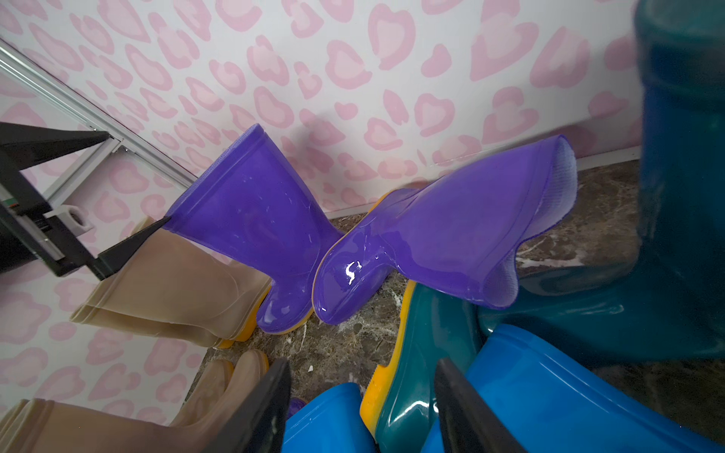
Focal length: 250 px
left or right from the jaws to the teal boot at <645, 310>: right
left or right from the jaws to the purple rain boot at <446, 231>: right
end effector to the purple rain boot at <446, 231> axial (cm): 16
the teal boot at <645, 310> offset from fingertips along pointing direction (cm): 7
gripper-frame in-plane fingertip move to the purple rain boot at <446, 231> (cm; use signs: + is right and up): (8, -3)
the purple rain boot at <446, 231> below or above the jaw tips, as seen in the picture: above
